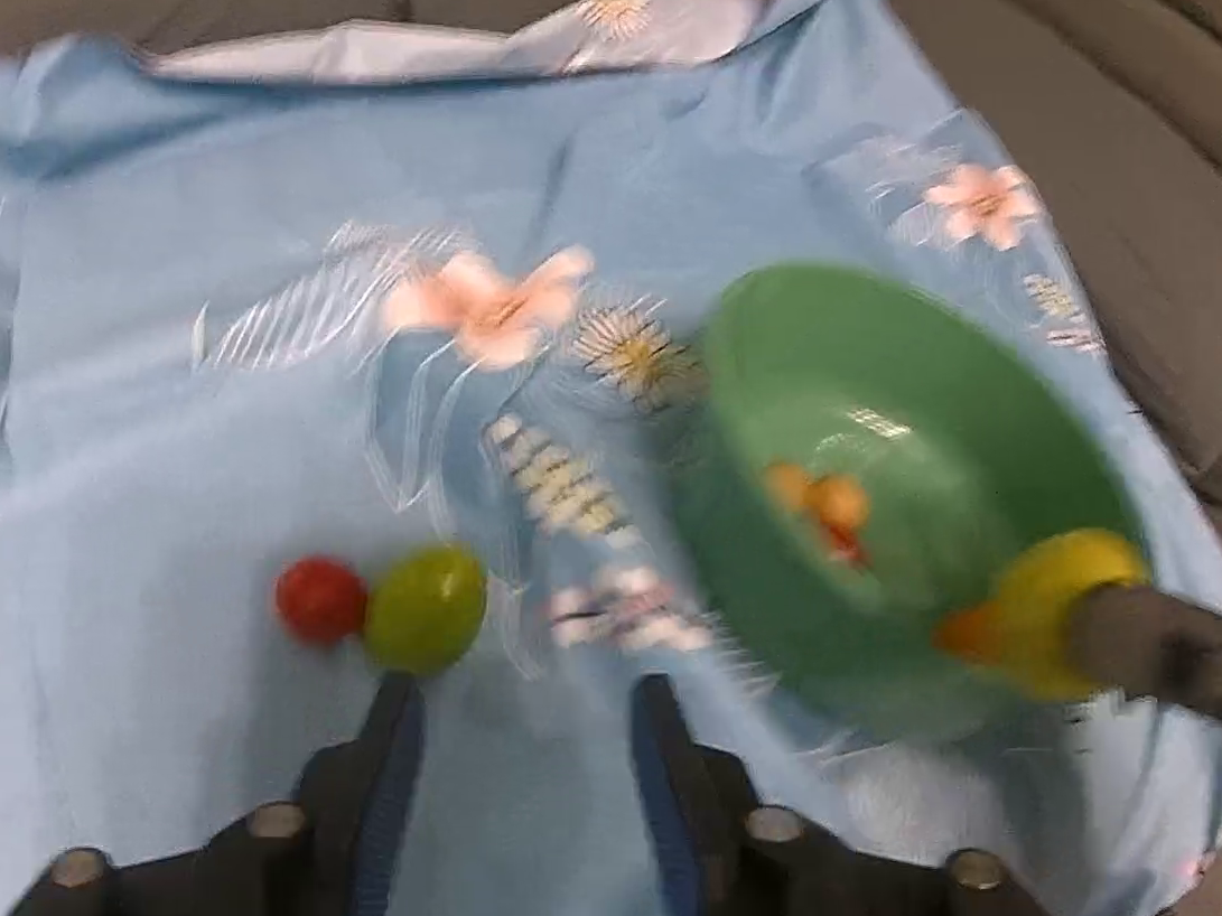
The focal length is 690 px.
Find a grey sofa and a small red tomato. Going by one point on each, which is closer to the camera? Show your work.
Grey sofa: at (266, 2), depth ≈ 37.5 cm
Small red tomato: at (318, 598), depth ≈ 19.6 cm
Depths: 19.6 < 37.5
Closer to the camera: small red tomato
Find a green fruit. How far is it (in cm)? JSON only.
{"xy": [425, 609], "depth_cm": 18.7}
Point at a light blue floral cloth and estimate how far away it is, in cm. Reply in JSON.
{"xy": [109, 417], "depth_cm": 22.4}
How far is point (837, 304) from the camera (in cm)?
27.3
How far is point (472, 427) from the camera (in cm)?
23.7
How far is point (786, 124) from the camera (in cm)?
56.2
